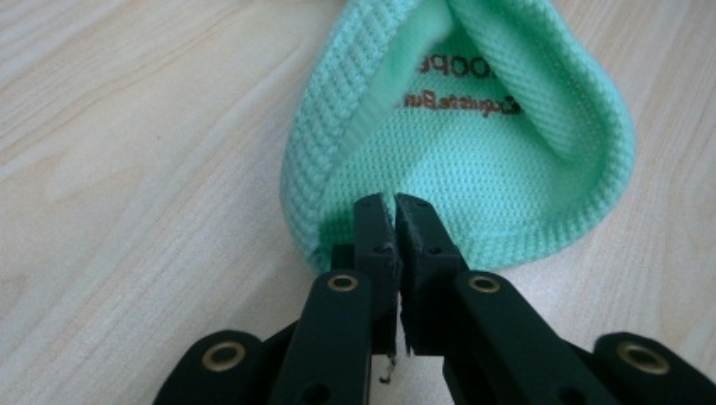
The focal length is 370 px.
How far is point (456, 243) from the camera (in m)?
0.100
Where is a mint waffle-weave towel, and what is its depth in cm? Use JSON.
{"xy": [463, 110], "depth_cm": 12.0}
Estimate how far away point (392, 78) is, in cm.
11.5
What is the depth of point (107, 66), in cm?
12.5
